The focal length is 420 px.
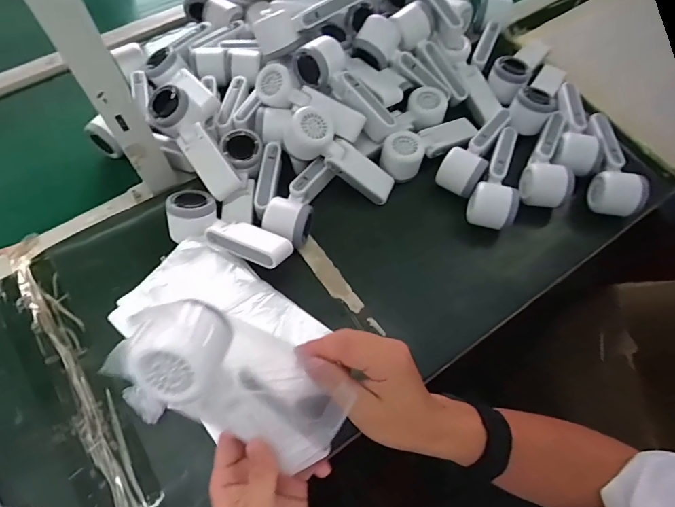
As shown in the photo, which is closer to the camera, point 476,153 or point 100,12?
point 476,153

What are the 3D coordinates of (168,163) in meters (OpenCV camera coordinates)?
(-0.226, -0.121, 0.570)

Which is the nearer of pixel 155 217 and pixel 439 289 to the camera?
pixel 155 217

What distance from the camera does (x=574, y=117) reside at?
617mm

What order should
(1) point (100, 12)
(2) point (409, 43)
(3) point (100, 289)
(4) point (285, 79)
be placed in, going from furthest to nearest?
1. (1) point (100, 12)
2. (2) point (409, 43)
3. (4) point (285, 79)
4. (3) point (100, 289)

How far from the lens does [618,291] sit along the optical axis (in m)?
0.769

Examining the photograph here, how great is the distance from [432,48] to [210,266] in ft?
1.522

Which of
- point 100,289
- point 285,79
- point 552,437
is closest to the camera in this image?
point 552,437

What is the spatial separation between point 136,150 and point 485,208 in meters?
0.451

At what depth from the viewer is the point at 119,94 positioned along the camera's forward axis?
1.498 ft

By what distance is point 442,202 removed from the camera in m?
0.601

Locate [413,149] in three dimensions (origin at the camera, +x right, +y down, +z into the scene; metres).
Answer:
(0.106, -0.145, 0.590)

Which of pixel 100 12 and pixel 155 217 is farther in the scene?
pixel 100 12

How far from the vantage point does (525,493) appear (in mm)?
392

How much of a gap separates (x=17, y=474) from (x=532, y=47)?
37.49 inches

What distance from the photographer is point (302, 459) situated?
1.086 ft

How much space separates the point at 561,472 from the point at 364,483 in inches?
12.99

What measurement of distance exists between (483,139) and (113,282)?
1.724ft

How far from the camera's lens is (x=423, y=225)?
24.09 inches

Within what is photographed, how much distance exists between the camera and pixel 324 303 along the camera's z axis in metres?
0.536

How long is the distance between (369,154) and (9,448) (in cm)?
55.7

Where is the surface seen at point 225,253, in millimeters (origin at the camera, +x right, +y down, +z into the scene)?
(-134, 0, 507)

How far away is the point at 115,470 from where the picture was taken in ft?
1.464
